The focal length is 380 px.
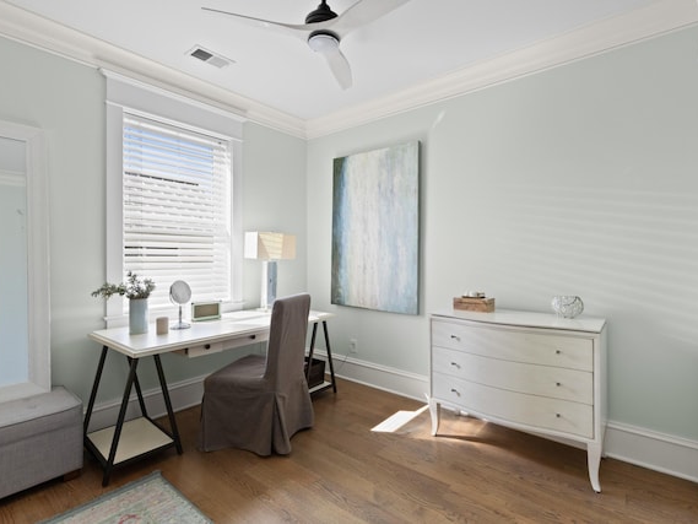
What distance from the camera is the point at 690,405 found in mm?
2056

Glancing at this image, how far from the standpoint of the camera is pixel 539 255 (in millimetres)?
2562

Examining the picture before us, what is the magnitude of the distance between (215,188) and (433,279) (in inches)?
79.3

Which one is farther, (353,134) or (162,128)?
(353,134)

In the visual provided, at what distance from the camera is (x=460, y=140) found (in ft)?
9.64

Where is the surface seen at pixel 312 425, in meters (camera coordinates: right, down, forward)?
(-0.26, 1.16, 2.70)

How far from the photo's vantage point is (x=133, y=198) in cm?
280

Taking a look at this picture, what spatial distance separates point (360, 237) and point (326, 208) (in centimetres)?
57

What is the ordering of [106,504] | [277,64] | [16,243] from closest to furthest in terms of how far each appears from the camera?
[106,504]
[16,243]
[277,64]

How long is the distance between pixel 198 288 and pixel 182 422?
3.37 ft

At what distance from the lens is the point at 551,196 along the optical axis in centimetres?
250

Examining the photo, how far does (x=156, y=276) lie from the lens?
2927 mm

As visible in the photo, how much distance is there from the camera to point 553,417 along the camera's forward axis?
2072 millimetres

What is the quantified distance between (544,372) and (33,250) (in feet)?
10.0

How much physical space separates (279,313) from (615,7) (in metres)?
2.62

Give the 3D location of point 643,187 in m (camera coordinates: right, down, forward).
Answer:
(1.73, -0.44, 2.18)

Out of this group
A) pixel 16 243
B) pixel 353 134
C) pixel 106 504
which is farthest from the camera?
pixel 353 134

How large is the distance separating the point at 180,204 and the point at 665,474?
3668 mm

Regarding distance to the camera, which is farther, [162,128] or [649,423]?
[162,128]

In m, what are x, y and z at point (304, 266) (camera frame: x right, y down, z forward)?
(-0.47, 0.05, 4.07)

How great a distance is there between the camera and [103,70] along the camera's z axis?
256cm

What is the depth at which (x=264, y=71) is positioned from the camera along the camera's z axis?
2896 mm

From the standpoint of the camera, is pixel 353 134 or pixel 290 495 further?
pixel 353 134
